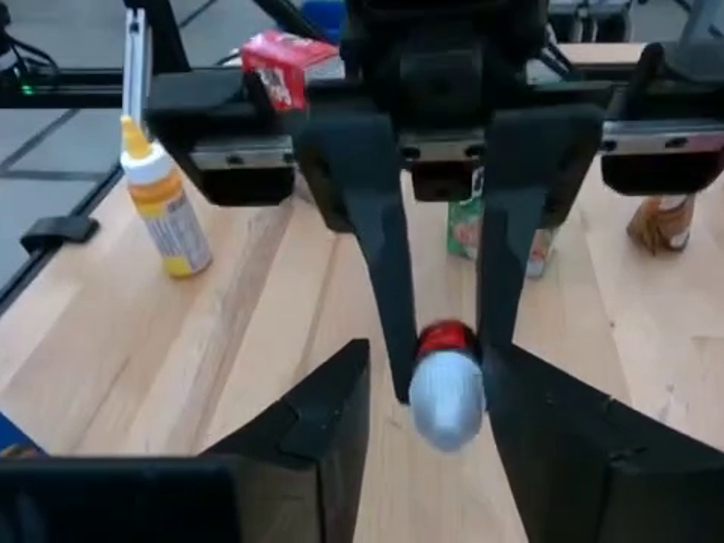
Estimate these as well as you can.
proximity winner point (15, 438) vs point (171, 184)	point (15, 438)
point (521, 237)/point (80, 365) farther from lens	point (80, 365)
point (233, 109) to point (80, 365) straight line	24.6 centimetres
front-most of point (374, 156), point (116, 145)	point (374, 156)
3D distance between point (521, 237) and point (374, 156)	4.6 centimetres
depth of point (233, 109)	14.8 centimetres
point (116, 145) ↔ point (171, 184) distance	228.5 centimetres
